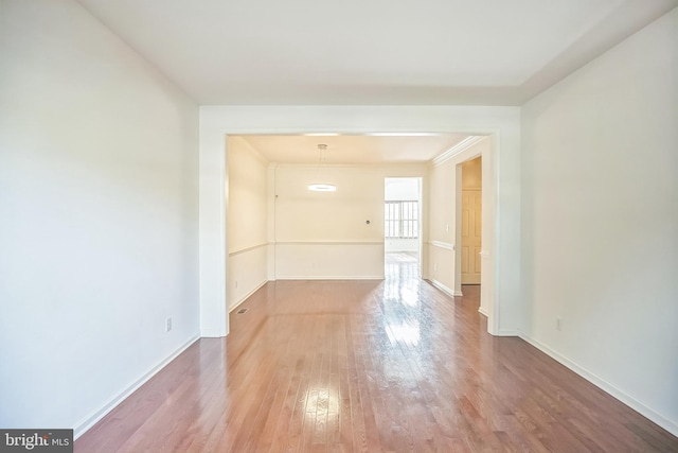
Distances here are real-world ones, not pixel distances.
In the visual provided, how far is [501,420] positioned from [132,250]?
2.89 m

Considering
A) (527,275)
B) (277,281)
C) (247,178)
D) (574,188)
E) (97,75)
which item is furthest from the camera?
(277,281)

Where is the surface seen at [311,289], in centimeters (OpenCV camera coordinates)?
(-53, 123, 591)

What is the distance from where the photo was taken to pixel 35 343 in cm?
155

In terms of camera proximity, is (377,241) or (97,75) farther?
(377,241)

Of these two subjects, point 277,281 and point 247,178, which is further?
point 277,281

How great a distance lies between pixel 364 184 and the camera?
689 centimetres

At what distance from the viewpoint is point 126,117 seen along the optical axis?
87.4 inches

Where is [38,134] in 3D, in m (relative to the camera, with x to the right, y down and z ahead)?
(-1.56, -0.48, 1.55)

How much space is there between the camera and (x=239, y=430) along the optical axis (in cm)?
188

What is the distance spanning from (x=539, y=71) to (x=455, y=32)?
1118 mm

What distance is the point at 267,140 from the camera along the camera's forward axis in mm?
4797

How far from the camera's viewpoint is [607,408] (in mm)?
2104

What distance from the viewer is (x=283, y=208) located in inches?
269

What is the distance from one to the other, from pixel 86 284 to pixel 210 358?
1398mm

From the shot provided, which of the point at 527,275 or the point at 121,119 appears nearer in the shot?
the point at 121,119

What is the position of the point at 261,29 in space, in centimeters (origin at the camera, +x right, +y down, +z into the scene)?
(-53, -135, 205)

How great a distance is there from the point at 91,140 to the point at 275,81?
1.55m

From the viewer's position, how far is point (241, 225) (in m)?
4.96

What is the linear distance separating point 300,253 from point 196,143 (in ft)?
12.8

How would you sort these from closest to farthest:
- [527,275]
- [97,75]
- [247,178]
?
[97,75] < [527,275] < [247,178]

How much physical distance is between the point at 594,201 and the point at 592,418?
1.61 m

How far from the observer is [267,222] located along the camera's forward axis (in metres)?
6.75
